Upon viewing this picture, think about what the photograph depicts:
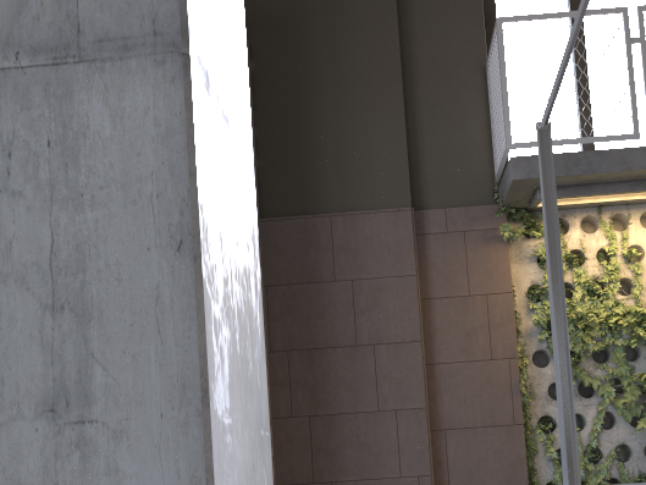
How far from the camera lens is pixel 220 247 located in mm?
1194

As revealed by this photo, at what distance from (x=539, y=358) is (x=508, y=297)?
0.61 meters

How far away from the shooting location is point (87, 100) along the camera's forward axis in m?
1.10

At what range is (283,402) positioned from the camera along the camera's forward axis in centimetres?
795

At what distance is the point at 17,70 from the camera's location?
1111 mm

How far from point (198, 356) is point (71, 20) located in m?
0.36

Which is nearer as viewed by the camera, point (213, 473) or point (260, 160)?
point (213, 473)

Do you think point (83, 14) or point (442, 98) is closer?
point (83, 14)

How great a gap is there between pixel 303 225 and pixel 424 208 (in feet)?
3.10

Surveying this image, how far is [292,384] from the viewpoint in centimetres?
797

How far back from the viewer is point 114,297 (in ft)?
3.46

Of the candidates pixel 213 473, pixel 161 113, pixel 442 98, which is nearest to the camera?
pixel 213 473

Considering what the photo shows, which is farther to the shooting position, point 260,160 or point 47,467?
point 260,160

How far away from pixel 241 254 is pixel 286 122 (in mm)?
7115

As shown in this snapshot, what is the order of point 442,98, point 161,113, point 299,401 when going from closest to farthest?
point 161,113, point 299,401, point 442,98

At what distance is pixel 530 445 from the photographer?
794 centimetres

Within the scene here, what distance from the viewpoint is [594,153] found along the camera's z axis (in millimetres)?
7432

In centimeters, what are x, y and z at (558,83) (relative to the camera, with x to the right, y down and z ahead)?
(104, -69, 483)

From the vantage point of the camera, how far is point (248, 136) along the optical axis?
1.55 metres

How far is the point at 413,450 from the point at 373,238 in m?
1.62

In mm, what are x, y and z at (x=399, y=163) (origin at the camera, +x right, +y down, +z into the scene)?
(587, -595, 8286)

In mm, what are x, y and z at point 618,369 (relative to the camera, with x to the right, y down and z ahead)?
(2251, 962, 8058)

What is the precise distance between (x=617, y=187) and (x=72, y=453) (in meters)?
7.04
